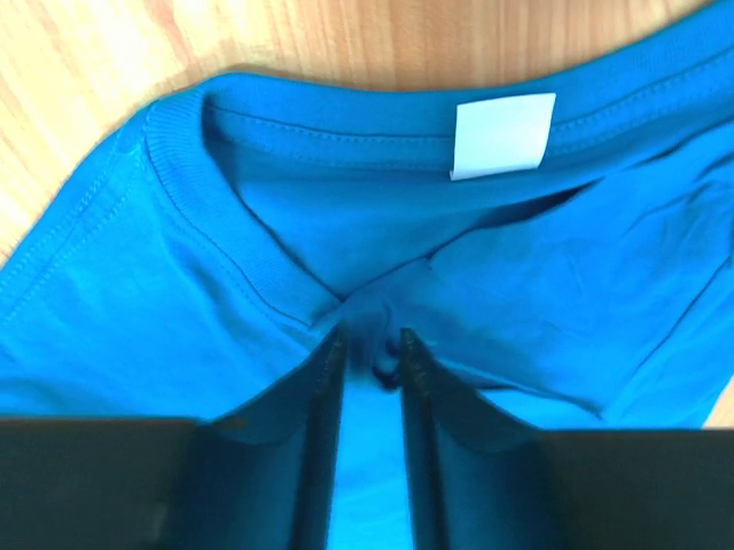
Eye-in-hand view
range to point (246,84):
4 in
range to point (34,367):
6 in
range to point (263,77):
4 in
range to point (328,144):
5 in
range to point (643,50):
5 in
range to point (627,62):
5 in
